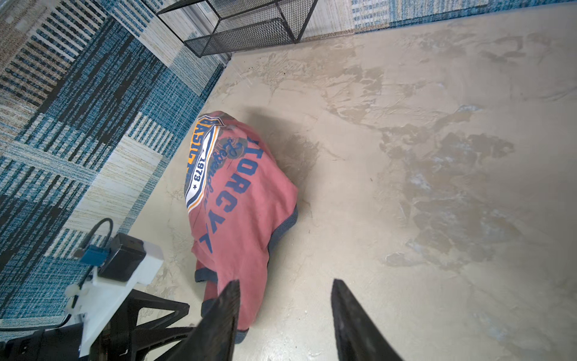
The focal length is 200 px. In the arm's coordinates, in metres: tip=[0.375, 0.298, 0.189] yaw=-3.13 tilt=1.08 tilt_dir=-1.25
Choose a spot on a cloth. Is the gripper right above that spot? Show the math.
Cloth: pixel (239, 192)
Spot straight below the gripper: (359, 299)
Gap right in the image ≈ -0.105 m
Gap up in the image ≈ 0.108 m
Image right, in the arm's axes = (cos(yaw), sin(yaw)) = (cos(-3.13), sin(-3.13)) = (-1.000, -0.012)
Image up, in the arm's axes = (-sin(yaw), cos(yaw)) = (0.012, -1.000)
Move = gap right × image right + gap up × image up = -0.105 × (-1.000, -0.012) + 0.108 × (0.012, -1.000) = (0.106, -0.107) m
New position = tip + move = (0.375, 0.298) + (0.106, -0.107) = (0.481, 0.191) m
Length of the move = √(0.106² + (-0.107)²) = 0.151 m
Lined up (within 0.02 m)? 0.151 ≥ 0.02, so no
